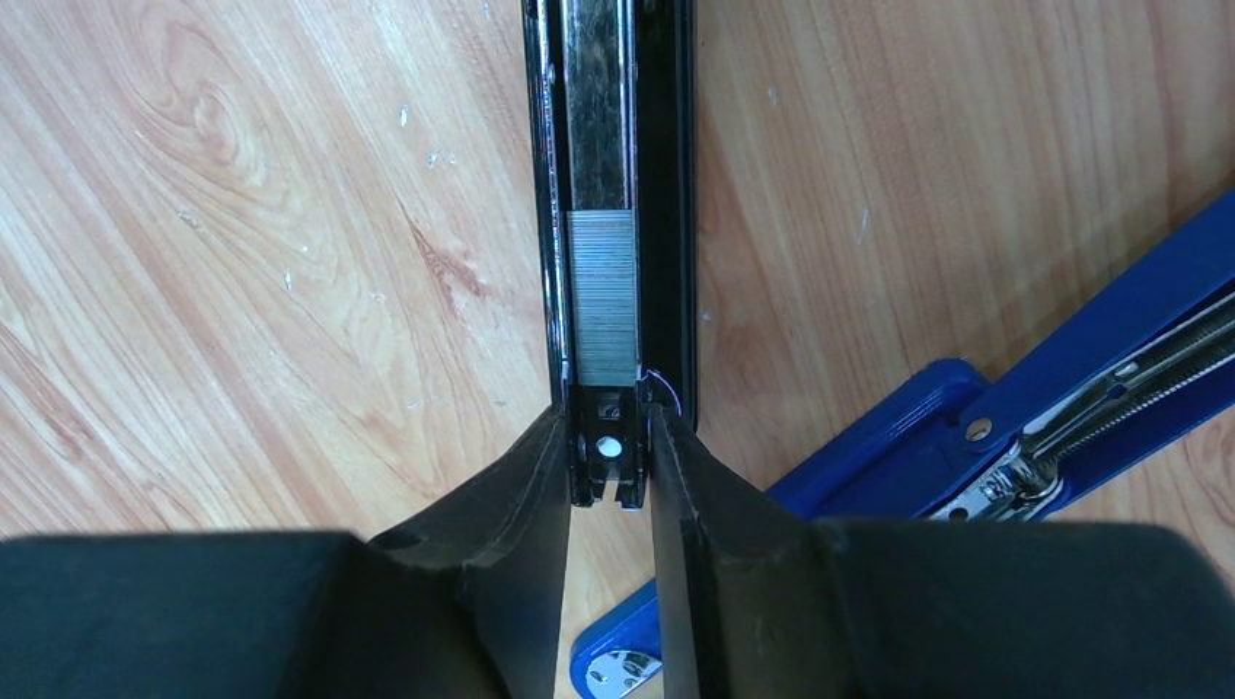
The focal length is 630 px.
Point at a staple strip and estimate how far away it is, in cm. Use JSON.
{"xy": [600, 299], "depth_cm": 12.3}
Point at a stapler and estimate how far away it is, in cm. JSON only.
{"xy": [672, 175], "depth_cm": 12.2}
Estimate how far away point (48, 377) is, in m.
0.183
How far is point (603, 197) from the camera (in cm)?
11.5
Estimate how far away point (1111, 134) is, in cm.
12.2
